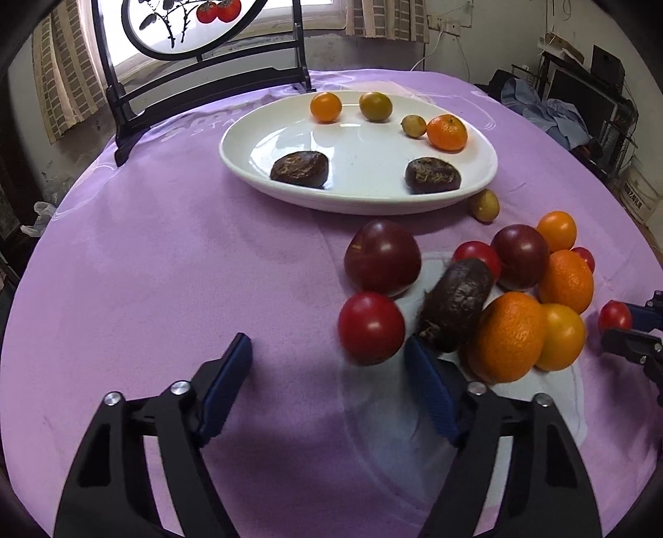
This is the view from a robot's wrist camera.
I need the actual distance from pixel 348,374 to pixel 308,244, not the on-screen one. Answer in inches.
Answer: 3.3
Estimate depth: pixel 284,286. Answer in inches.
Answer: 5.6
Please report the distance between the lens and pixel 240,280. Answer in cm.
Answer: 14.6
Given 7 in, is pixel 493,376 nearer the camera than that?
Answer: Yes
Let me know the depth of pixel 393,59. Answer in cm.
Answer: 78.9
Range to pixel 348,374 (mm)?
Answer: 113
